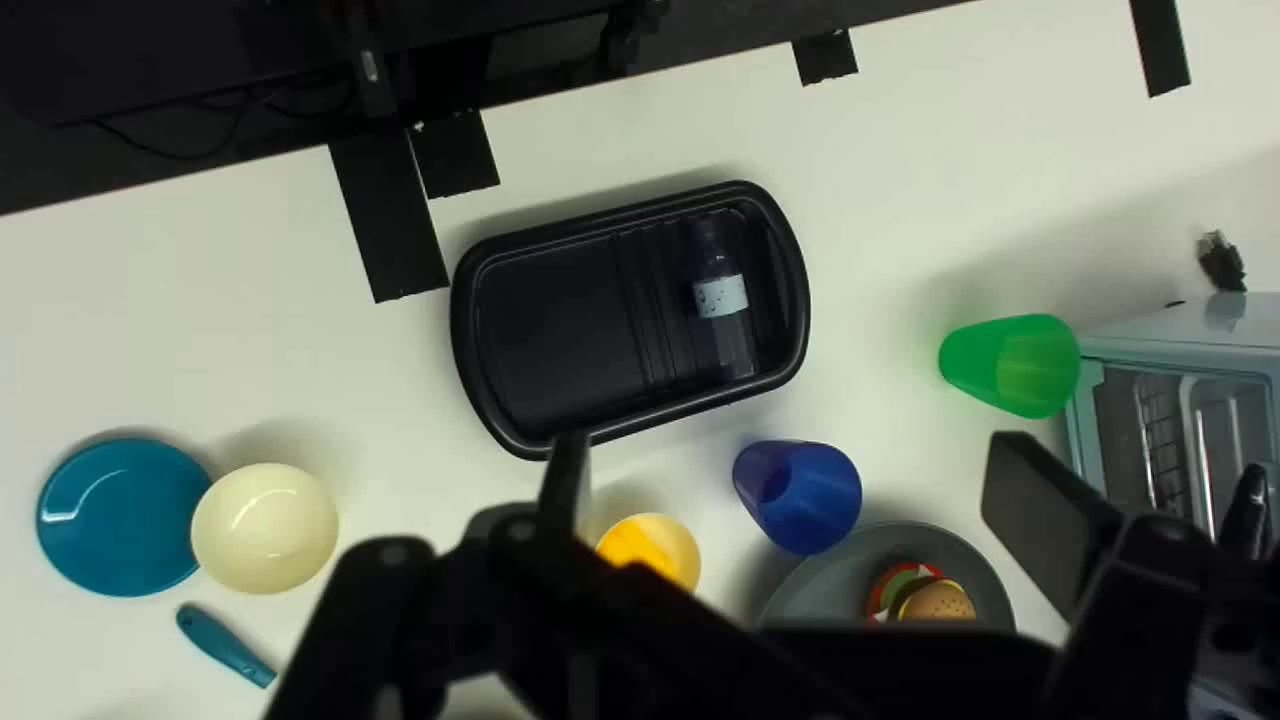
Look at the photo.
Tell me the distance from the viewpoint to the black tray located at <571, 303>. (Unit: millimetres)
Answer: Looks like 519 mm.
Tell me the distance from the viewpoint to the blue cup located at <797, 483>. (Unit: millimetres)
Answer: Looks like 492 mm.
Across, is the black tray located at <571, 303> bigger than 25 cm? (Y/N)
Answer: N.
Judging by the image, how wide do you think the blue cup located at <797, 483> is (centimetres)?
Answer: Around 7.6 cm, I'd say.
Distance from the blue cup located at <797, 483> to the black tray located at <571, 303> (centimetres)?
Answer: Approximately 19.9 cm.
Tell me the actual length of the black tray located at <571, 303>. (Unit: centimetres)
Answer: Maybe 25.5 cm.
